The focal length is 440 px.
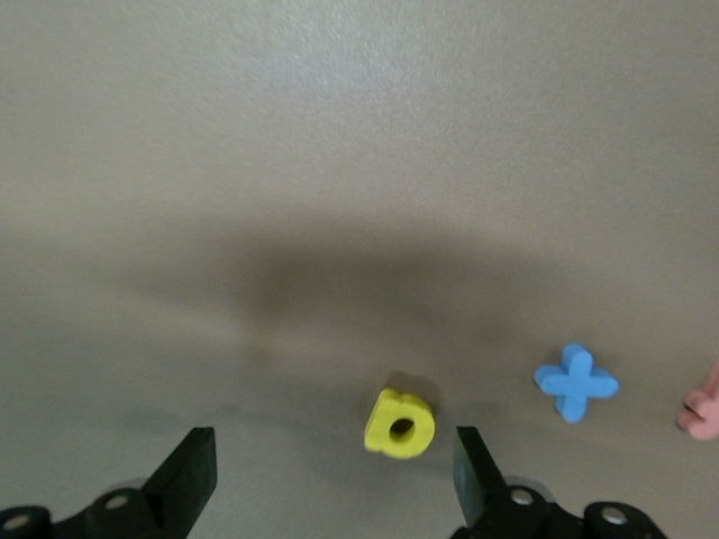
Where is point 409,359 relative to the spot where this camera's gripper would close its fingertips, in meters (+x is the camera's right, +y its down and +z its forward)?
(0.028, -0.030, 0.000)

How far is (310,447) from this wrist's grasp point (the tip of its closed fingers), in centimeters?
1.6

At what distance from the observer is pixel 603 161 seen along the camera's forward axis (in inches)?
5.82

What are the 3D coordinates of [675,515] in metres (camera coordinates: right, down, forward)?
(0.135, 0.104, 0.187)

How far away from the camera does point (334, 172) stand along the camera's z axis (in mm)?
148

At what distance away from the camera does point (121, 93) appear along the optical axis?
0.460ft

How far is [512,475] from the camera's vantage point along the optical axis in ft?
0.588

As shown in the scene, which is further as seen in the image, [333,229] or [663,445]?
[663,445]

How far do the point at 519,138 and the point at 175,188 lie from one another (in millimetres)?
118

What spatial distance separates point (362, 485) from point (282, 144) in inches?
5.41

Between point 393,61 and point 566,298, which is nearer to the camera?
point 393,61

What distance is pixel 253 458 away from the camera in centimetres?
17.5

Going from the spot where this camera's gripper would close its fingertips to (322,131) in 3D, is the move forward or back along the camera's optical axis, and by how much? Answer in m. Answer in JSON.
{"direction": "back", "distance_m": 0.019}

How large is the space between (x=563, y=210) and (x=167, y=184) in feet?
0.449

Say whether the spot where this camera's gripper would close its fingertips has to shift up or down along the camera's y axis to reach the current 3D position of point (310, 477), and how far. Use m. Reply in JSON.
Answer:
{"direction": "down", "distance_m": 0.021}

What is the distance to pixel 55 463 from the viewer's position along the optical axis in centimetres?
17.4

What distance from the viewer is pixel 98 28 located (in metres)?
0.135

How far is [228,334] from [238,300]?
0.014m

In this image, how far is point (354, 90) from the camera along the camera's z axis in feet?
0.465

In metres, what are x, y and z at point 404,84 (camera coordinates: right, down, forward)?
(0.014, -0.062, 0.141)

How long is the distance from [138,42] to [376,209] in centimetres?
9.3

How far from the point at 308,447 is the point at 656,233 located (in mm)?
154

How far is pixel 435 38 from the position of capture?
0.138 metres

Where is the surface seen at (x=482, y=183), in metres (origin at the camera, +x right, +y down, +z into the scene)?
(0.041, -0.031, 0.149)

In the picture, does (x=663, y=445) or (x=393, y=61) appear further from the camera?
(x=663, y=445)
